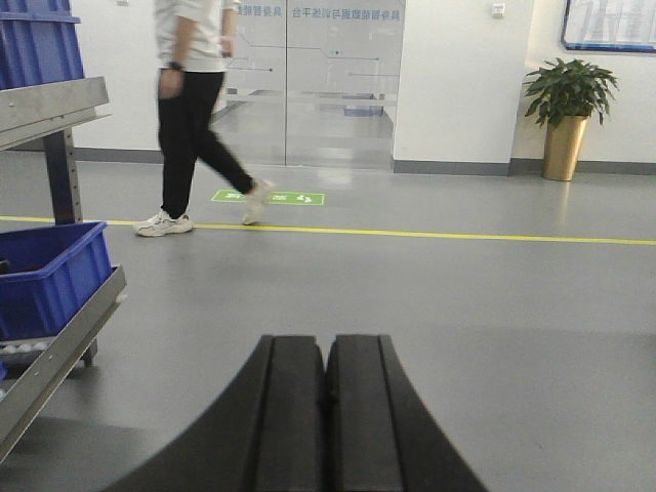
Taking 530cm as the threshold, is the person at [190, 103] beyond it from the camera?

no

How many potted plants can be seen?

There is one potted plant.

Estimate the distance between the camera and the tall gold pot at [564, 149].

392cm

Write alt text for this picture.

A gripper's view of an indoor space with a person walking past shelves and a potted plant.

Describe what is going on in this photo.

Someone in a white top, black trousers and pale shoes is walking across a smooth grey floor, with their head out of the frame. Metal shelving with blue bins stands on the left, and a leafy plant is against the far wall on the right. The black gripper's fingers are at the bottom of the view.

